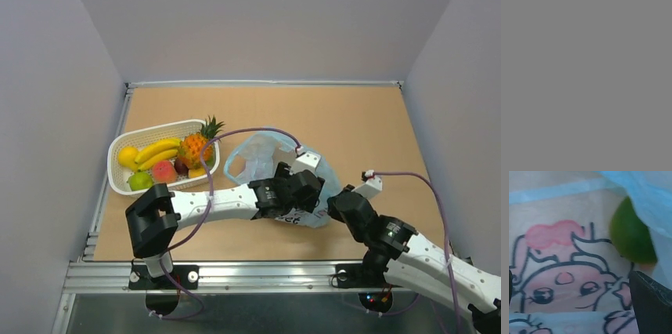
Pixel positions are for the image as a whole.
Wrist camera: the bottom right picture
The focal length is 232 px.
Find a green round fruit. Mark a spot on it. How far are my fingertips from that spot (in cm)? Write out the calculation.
Where the fingertips would meet: pixel (570, 275), depth ≈ 14.9 cm
Green round fruit: pixel (632, 235), depth ≈ 21.1 cm
Ahead = object depth − fingertip depth = 21.1 − 14.9 = 6.2 cm
Right of the fingertips ≈ 5.4 cm
Down from the fingertips ≈ -3.0 cm
Distance = √(ahead² + right² + down²) = √(6.2² + 5.4² + (-3.0)²) = 8.8 cm
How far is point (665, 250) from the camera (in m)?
0.17
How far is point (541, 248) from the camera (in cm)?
25.8
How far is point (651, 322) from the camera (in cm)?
11.0
